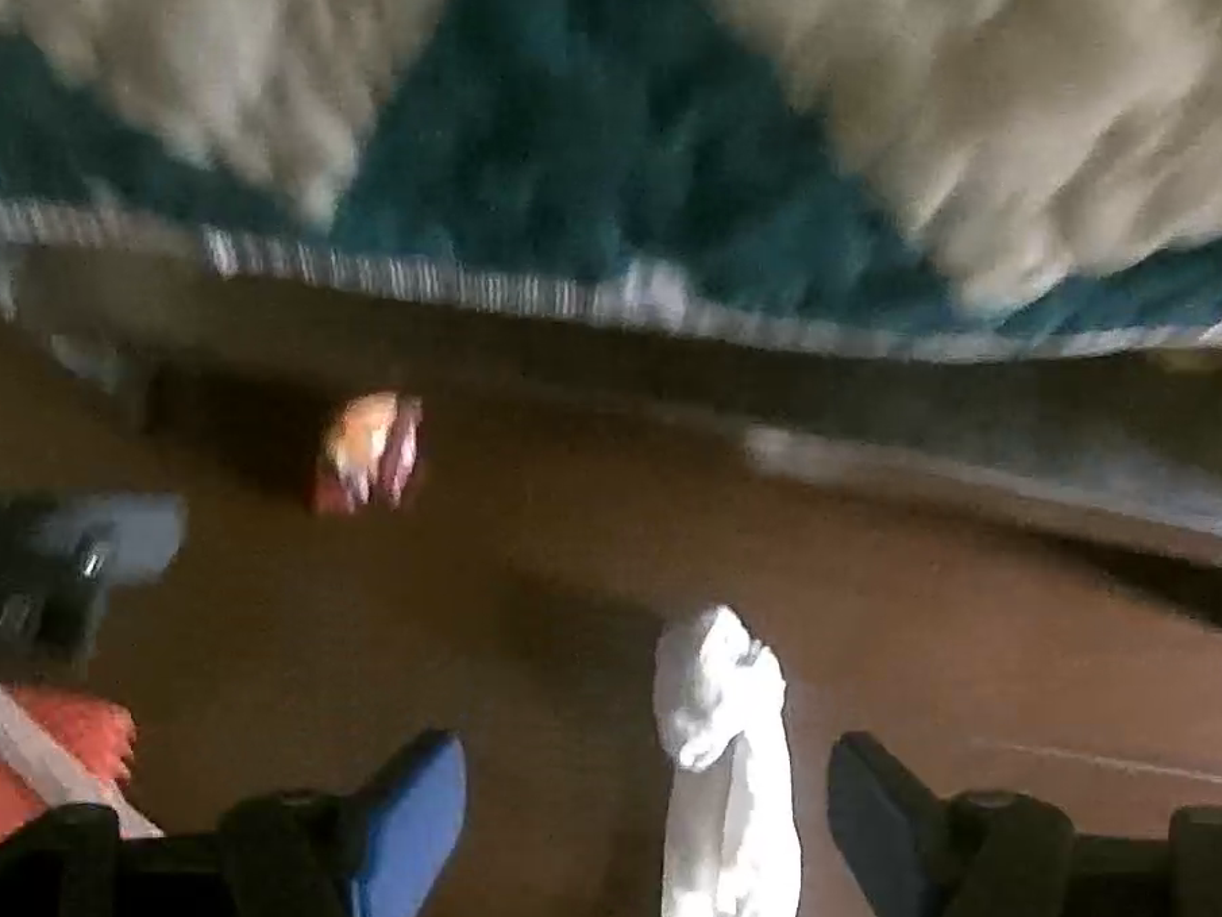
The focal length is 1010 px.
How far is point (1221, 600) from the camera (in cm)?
38.6
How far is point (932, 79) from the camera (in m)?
0.13
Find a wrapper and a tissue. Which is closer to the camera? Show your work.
Wrapper: pixel (369, 446), depth ≈ 40.8 cm
Tissue: pixel (727, 817), depth ≈ 36.0 cm
Compare the depths: 36.0 < 40.8
Closer to the camera: tissue
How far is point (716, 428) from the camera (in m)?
0.33
